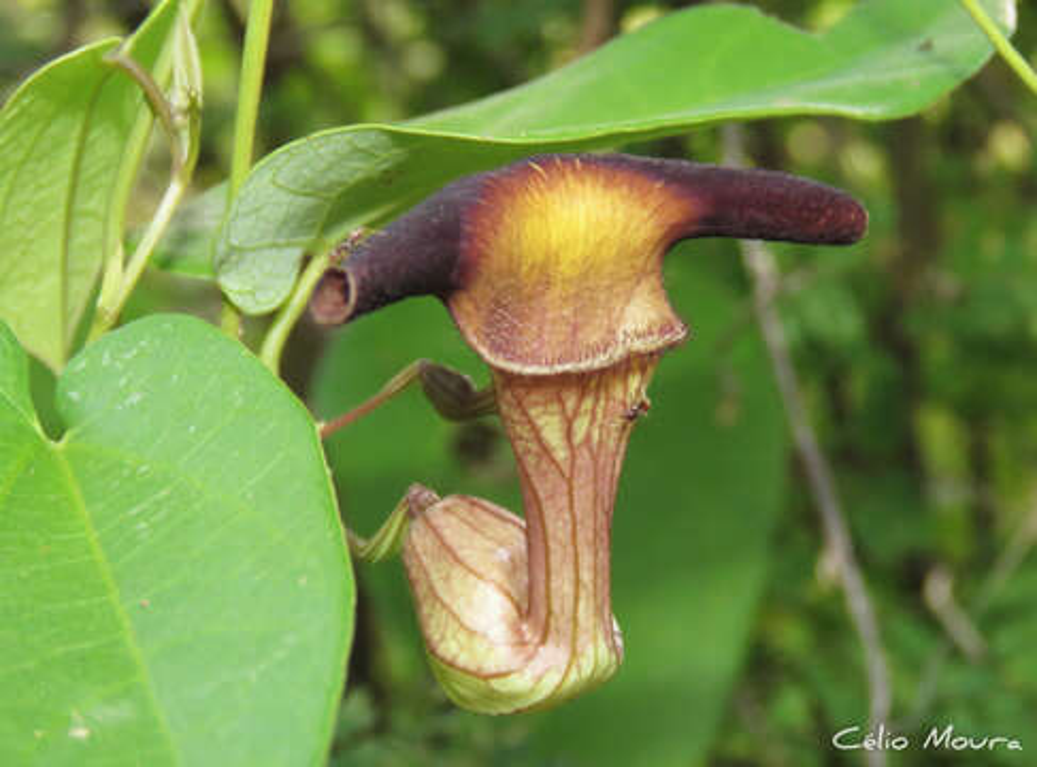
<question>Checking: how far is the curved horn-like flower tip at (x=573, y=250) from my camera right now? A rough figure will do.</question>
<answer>18 centimeters</answer>
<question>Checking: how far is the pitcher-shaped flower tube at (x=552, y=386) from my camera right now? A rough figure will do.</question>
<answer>19 centimeters</answer>
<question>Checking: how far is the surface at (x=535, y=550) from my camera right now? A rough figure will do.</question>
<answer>19 centimeters</answer>
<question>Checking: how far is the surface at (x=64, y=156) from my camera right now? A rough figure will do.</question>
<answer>21 centimeters</answer>
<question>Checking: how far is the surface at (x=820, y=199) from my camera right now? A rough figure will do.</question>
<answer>19 centimeters</answer>
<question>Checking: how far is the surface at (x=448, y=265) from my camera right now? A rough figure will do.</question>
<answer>18 centimeters</answer>
